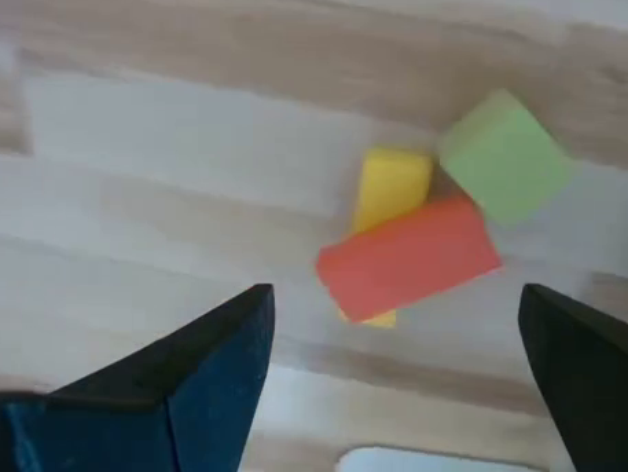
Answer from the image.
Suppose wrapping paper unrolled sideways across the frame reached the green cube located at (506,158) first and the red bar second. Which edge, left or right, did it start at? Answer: Right
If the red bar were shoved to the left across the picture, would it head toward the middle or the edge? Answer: The middle
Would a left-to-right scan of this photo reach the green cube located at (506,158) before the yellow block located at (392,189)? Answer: No
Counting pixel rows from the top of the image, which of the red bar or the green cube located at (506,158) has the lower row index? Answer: The green cube
